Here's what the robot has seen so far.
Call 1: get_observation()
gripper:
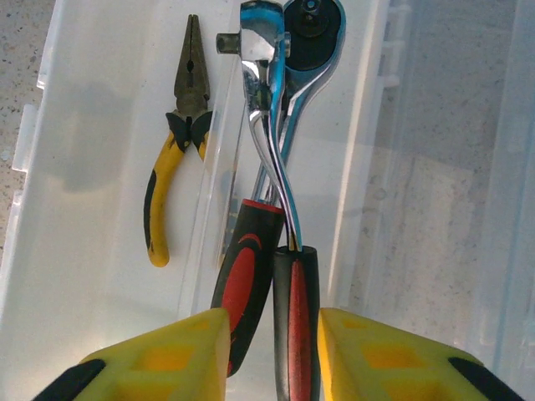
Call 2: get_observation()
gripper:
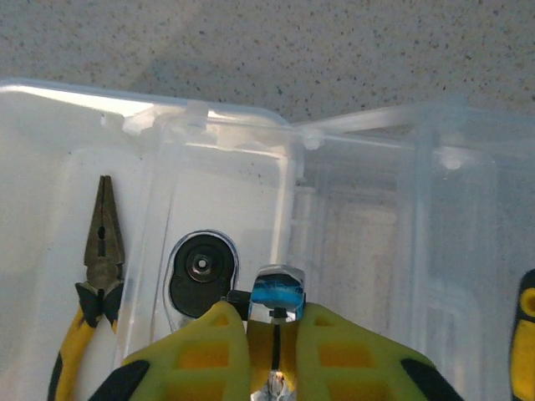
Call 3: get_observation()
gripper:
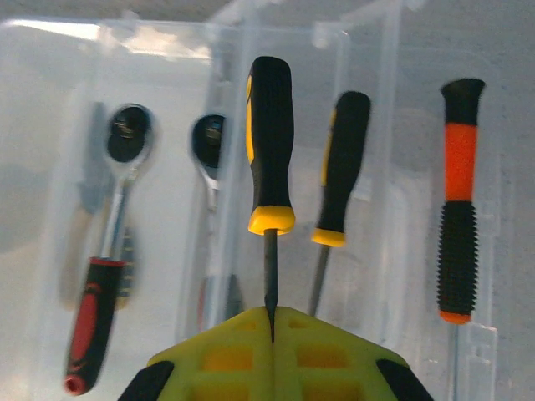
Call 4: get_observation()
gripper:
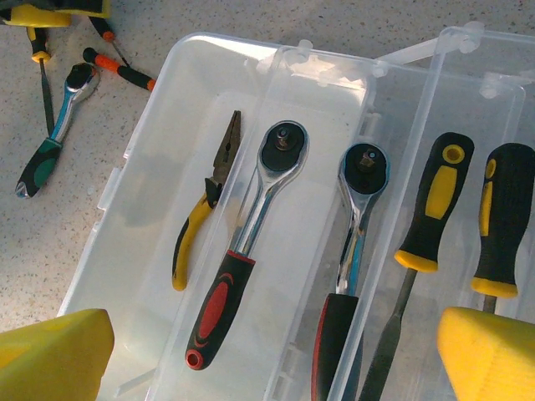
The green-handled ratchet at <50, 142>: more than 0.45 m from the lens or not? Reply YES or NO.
NO
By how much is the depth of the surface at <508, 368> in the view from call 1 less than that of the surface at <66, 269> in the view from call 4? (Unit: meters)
0.120 m
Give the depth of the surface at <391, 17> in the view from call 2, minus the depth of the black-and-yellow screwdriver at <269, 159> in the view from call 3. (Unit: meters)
0.146 m
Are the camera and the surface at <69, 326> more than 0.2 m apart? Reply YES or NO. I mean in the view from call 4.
NO
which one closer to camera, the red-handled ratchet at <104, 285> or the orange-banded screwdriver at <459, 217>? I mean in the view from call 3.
the orange-banded screwdriver
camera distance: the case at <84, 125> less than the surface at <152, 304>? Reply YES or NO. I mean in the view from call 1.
YES
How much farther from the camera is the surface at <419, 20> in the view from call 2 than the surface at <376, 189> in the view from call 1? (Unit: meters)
0.044 m
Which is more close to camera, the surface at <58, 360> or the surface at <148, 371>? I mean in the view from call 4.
the surface at <58, 360>
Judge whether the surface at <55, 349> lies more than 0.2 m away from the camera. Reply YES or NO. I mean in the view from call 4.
NO
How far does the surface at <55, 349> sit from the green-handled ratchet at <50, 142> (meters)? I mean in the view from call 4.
0.326 m
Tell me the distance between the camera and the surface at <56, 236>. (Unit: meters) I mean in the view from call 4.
0.319 m
